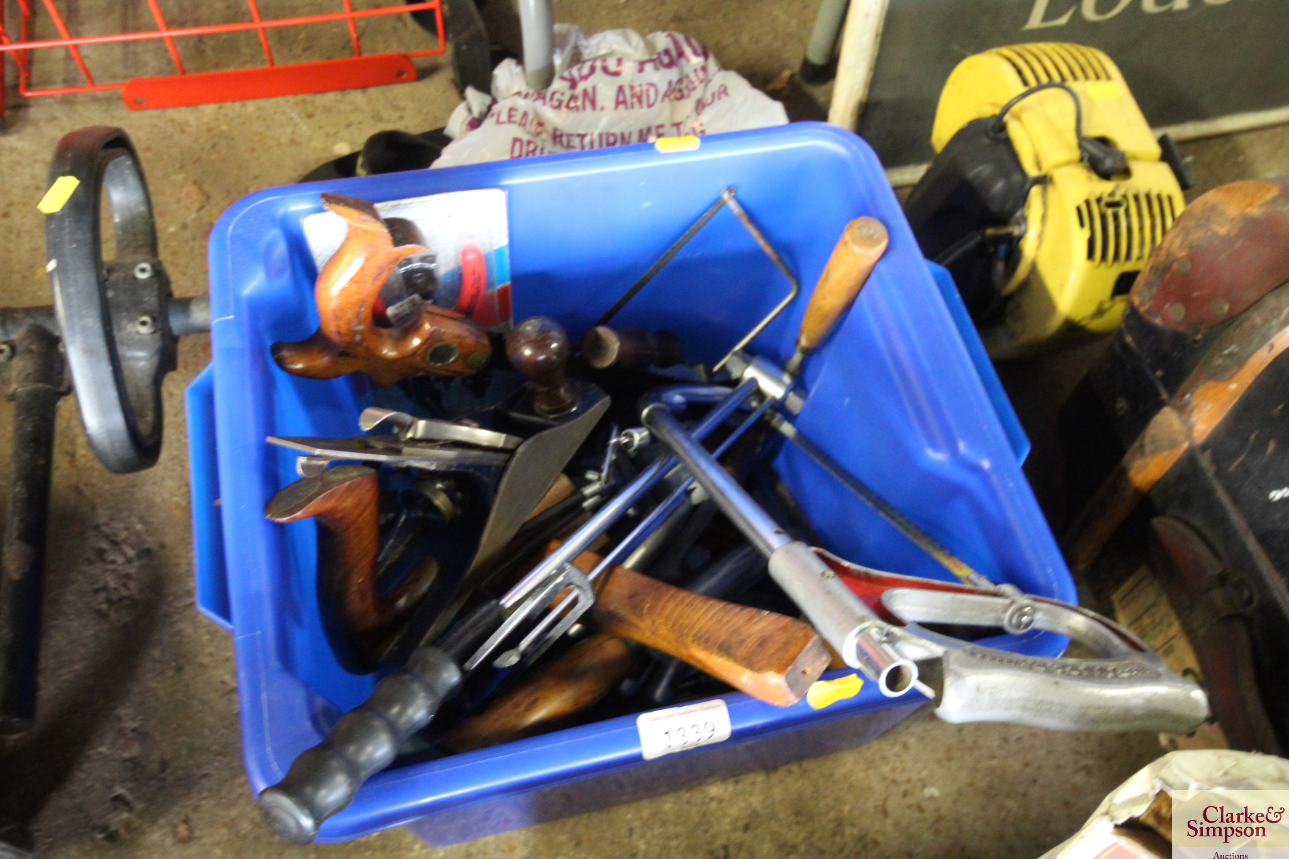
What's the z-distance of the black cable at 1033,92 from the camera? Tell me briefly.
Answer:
Roughly 75.6 cm from the viewpoint.
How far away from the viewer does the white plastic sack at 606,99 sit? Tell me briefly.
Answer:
86.4 cm or so.
